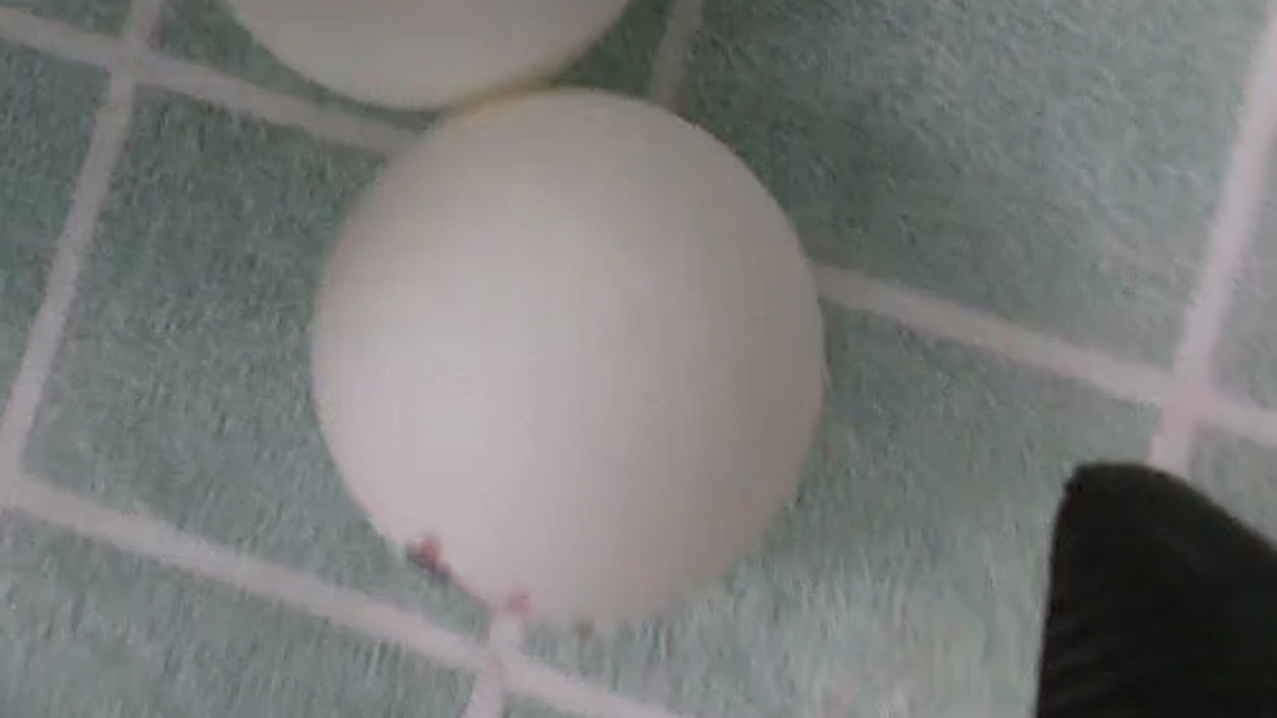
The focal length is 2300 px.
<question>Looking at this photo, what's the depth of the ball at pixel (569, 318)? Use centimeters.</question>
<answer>17.8 cm</answer>
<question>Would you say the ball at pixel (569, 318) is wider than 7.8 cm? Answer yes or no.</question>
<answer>no</answer>
